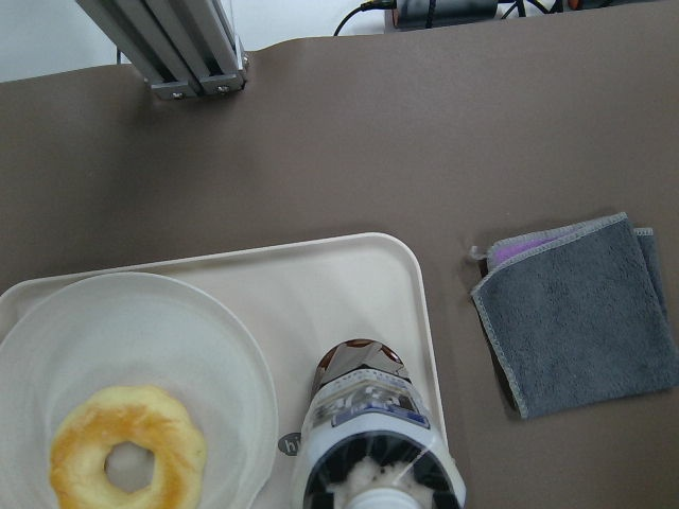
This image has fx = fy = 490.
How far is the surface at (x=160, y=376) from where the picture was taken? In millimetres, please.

349 mm

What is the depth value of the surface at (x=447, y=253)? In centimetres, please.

36.0 cm

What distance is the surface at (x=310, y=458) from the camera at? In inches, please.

7.9 in

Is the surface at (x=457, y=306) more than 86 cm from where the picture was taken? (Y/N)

N

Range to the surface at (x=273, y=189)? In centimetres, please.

36.3 cm

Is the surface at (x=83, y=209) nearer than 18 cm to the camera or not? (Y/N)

N

